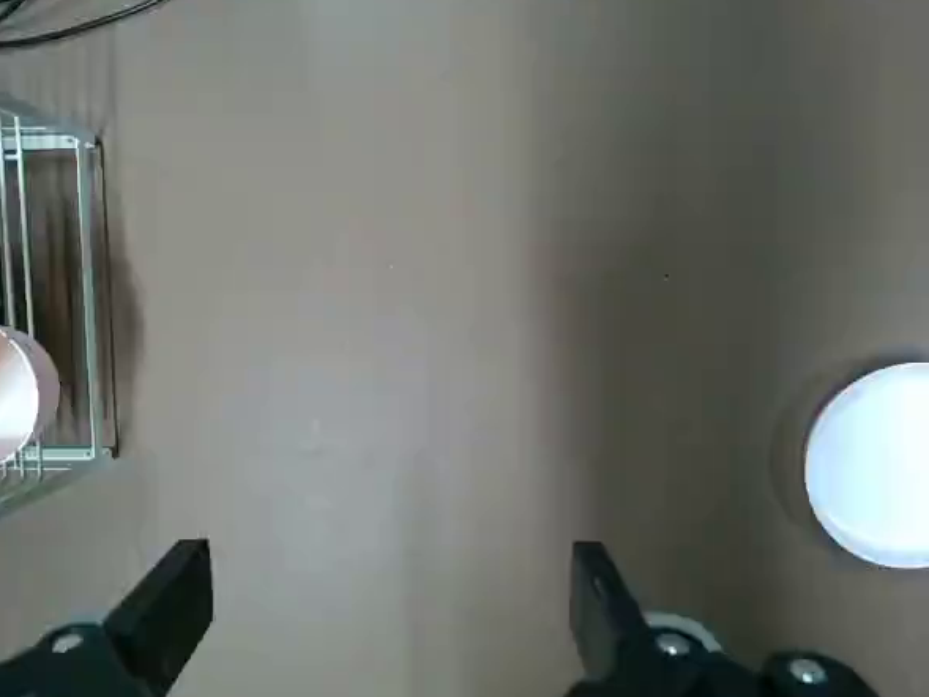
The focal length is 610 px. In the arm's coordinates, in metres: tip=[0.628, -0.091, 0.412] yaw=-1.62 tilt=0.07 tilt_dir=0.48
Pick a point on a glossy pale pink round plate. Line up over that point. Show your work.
Glossy pale pink round plate: pixel (22, 402)
Where the gripper would land: (442, 379)
Error right in the picture ≈ -0.315 m
Error up in the picture ≈ -0.007 m
Picture right, in the arm's axes = (cos(yaw), sin(yaw)) = (cos(-1.62), sin(-1.62)) = (-0.049, -0.999)
Picture up, in the arm's axes = (-sin(yaw), cos(yaw)) = (0.999, -0.049)
Move = error right × picture right + error up × picture up = -0.315 × (-0.049, -0.999) + (-0.007) × (0.999, -0.049) = (0.008, 0.315) m
New position = tip + move = (0.628, -0.091) + (0.008, 0.315) = (0.636, 0.224) m
Distance to move = √(0.008² + 0.315²) = 0.315 m
Lined up before the move (within 0.02 m)? 0.315 ≥ 0.02, so no
